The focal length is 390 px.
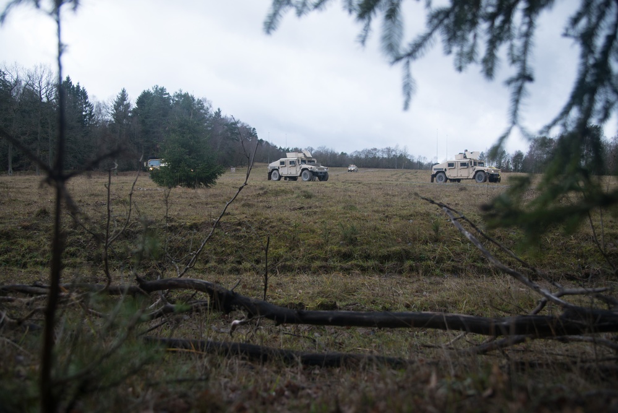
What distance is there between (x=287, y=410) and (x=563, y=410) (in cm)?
129

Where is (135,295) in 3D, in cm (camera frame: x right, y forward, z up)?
(-164, 366, -84)

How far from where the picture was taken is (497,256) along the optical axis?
716cm

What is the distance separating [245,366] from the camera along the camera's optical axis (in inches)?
114

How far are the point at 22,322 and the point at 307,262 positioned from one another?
15.9 feet

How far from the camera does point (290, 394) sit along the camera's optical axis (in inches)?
93.1

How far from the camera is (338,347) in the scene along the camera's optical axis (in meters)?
3.72

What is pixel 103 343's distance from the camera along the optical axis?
8.44 ft

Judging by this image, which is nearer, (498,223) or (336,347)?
(498,223)

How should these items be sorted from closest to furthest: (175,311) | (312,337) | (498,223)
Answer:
1. (498,223)
2. (175,311)
3. (312,337)

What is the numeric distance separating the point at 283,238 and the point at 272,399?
588 centimetres

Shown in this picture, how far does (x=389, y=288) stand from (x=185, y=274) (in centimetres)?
332

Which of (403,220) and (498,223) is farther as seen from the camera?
(403,220)

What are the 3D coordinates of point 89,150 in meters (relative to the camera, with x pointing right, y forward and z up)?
(-3.99, 7.00, 1.02)

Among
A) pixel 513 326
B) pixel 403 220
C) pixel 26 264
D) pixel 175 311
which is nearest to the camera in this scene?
pixel 513 326

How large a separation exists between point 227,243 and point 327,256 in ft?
6.80

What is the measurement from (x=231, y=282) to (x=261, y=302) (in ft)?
9.87

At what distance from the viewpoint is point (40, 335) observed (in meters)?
2.59

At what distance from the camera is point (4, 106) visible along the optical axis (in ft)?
40.2

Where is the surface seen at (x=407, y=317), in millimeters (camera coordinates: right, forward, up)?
(794, 3113, -894)

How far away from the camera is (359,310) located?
4.95 metres

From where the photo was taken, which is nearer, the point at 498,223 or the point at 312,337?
the point at 498,223

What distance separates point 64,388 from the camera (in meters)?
1.60
